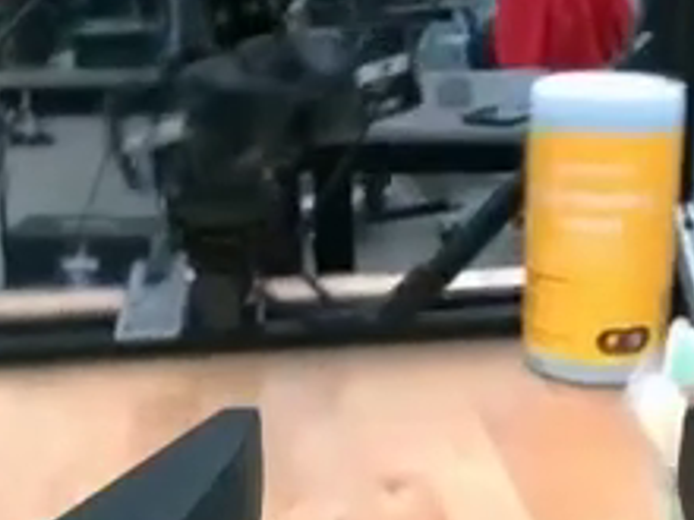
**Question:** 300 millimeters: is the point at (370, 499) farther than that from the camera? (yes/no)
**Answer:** yes

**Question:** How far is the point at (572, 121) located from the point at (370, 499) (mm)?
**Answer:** I'd say 290 millimeters.

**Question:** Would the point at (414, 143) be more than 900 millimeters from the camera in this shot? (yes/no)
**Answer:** yes

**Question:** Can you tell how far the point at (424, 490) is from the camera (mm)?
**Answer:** It's roughly 604 millimeters from the lens.

